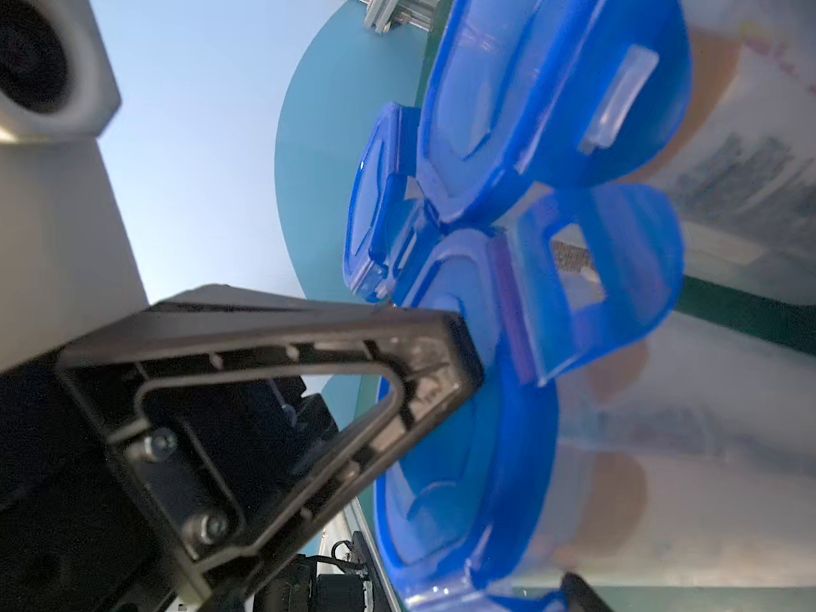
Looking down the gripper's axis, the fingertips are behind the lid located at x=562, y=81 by 33 mm.
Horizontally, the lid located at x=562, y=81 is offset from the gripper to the right.
